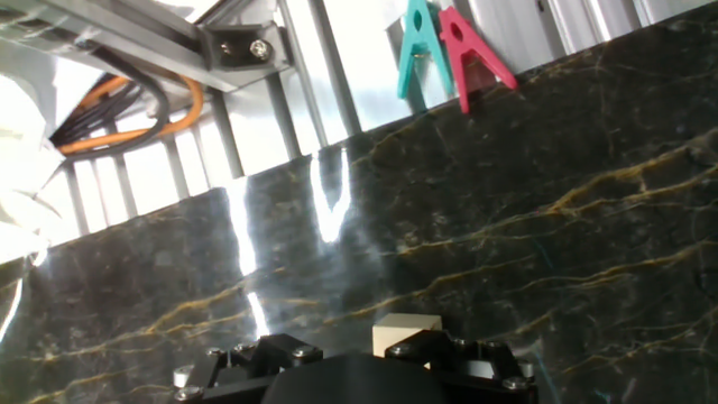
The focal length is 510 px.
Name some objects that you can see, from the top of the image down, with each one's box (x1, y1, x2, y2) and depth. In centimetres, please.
1. teal clothespin: [398, 0, 454, 99]; 27.4 cm
2. red clothespin: [439, 7, 518, 113]; 26.7 cm

